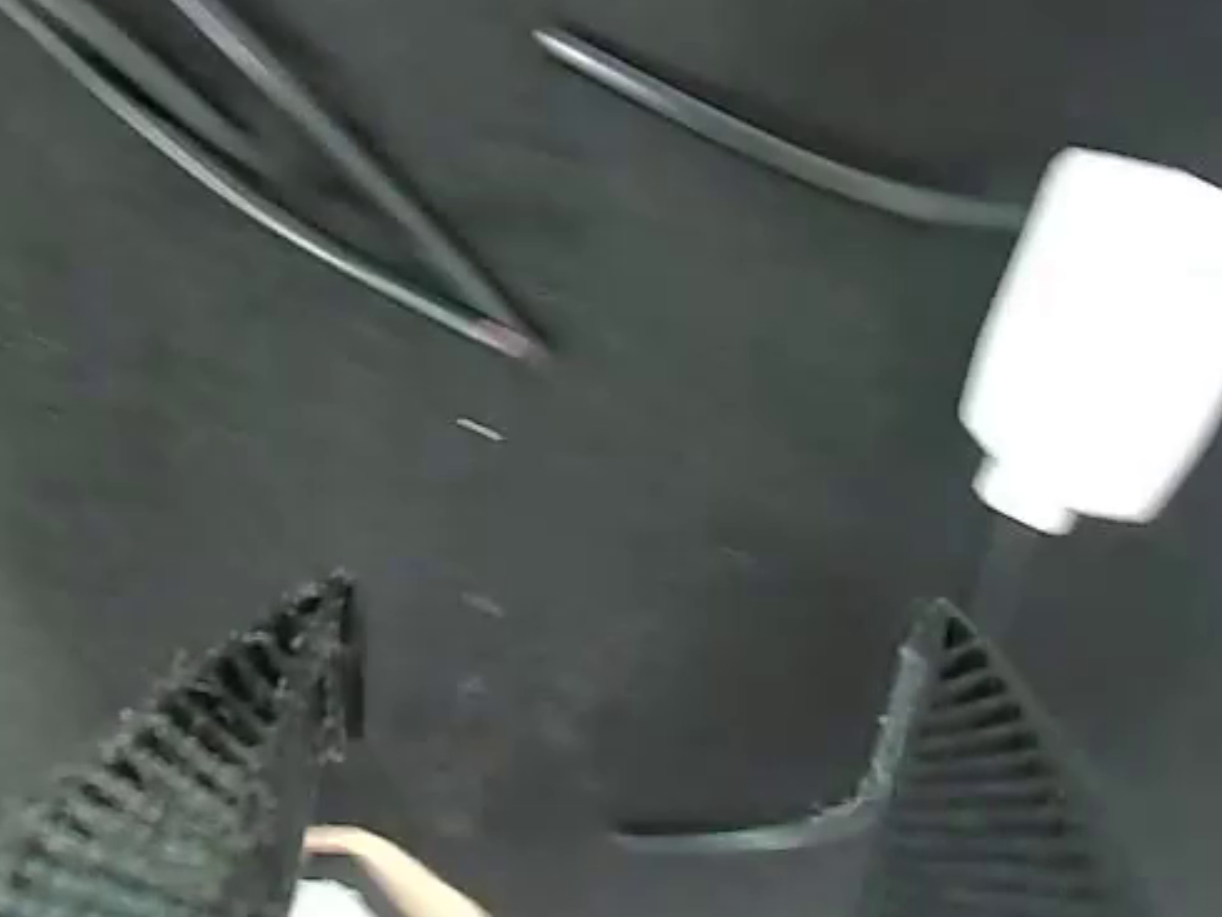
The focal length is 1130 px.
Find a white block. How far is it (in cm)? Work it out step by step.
Position in the image: (1120, 328)
Endpoints: (1044, 530), (1187, 173)
Apparent size = √((1187 − 1044)² + (530 − 173)²) = 385 px
Real size ≈ 6.5 cm
Distance from the camera = focal length × real size ÷ apparent size = 1130 × 6.5 ÷ 385 = 19.1 cm
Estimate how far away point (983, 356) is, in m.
0.198
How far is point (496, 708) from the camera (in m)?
0.239
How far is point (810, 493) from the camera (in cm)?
21.2
